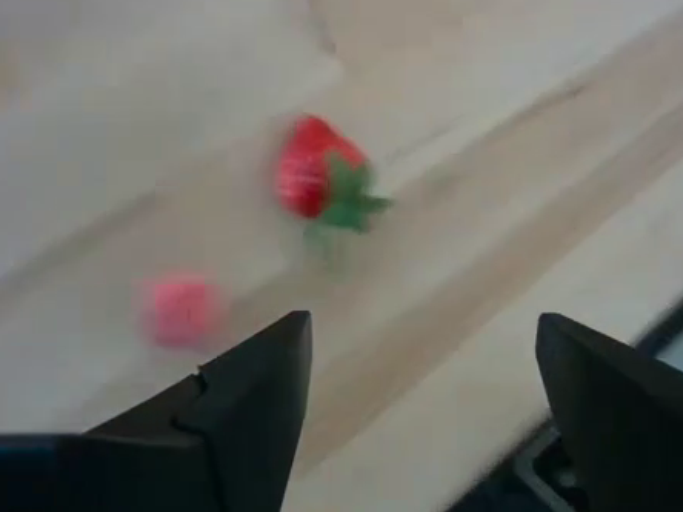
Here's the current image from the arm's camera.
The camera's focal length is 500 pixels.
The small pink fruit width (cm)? 2.6
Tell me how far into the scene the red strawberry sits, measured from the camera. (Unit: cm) 19.5
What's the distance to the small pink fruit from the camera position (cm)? 18.4
